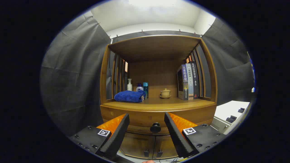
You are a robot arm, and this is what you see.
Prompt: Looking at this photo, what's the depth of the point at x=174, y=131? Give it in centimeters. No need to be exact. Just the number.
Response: 8

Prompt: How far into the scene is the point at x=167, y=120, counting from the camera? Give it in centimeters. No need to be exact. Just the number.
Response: 12

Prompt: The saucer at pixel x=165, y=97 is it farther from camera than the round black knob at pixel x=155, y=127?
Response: Yes

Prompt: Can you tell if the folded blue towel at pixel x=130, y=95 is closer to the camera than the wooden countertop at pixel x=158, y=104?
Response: No

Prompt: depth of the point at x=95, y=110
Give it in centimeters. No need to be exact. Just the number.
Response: 71

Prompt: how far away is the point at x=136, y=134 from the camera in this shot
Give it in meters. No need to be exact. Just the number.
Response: 0.24

